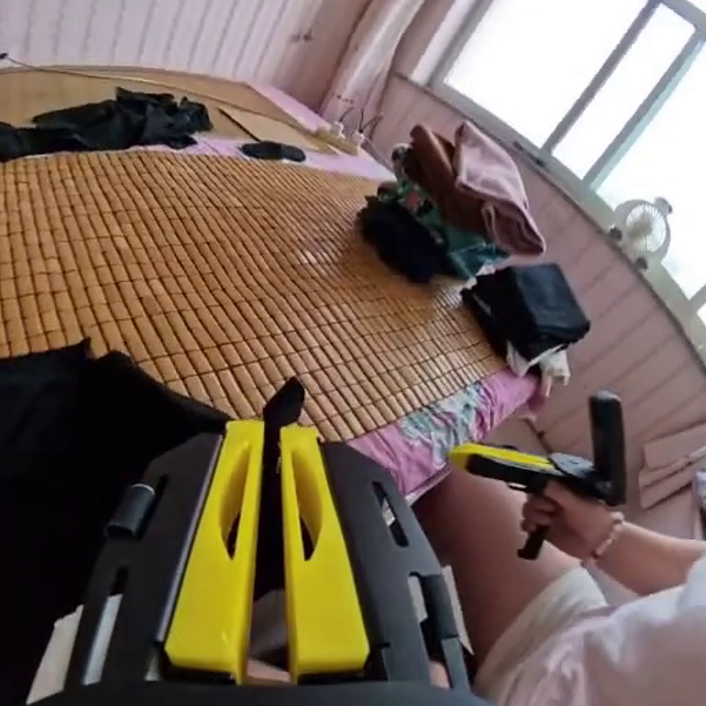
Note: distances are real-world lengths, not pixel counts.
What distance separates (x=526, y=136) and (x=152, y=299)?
2.32 meters

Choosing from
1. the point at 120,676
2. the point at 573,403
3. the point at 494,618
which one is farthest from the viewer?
the point at 573,403

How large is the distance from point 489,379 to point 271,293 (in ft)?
1.88

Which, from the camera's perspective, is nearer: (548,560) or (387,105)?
(548,560)

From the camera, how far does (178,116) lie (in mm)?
1055

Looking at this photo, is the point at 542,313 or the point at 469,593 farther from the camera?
the point at 542,313

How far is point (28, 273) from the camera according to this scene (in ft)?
1.54

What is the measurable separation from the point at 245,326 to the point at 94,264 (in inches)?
11.27

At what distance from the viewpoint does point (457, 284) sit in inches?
48.75

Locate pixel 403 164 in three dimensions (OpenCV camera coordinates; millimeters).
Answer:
(155, -528, 1040)

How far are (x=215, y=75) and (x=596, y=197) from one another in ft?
7.06

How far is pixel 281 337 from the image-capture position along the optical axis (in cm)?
66.2

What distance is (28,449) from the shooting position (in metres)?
0.31

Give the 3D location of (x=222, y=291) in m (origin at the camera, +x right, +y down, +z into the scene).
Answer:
(-0.230, -0.116, 0.667)

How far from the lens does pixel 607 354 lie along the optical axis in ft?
6.04

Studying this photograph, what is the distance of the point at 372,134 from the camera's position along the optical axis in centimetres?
241.4

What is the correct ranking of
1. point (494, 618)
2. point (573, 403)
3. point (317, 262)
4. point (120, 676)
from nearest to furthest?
1. point (120, 676)
2. point (494, 618)
3. point (317, 262)
4. point (573, 403)

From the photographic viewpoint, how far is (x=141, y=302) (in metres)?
0.56

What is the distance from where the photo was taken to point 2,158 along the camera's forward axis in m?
0.61

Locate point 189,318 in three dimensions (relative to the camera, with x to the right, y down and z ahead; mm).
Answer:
(-258, -61, 582)

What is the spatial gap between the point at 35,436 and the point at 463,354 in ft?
2.94

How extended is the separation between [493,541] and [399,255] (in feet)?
2.51

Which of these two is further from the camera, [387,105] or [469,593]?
[387,105]
